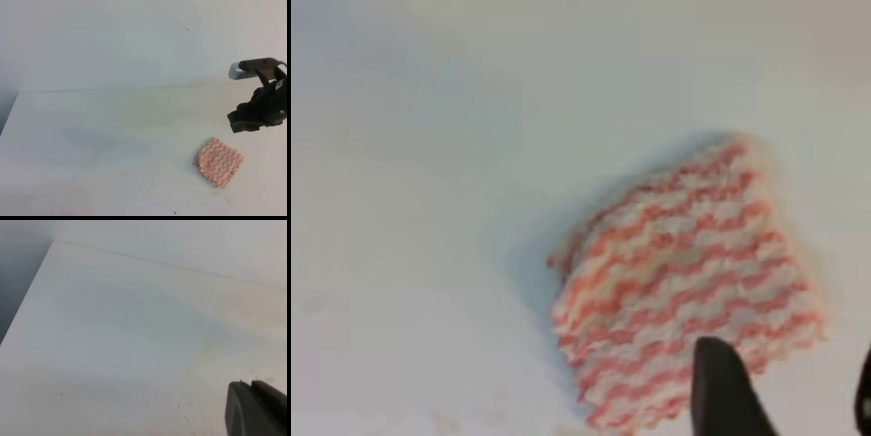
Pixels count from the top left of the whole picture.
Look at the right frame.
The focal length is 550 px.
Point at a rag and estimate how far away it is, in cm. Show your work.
Pixel: (691, 291)
Endpoints: (559, 347), (786, 233)
Size in the image = sqrt((786 - 559)^2 + (347 - 233)^2) = 254 px
Real size: about 11.5 cm
Depth = focal length * real size / size in the image = 550 * 11.5 / 254 = 24.9 cm
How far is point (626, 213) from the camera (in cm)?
25.2
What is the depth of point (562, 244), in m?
0.264
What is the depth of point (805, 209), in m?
0.246
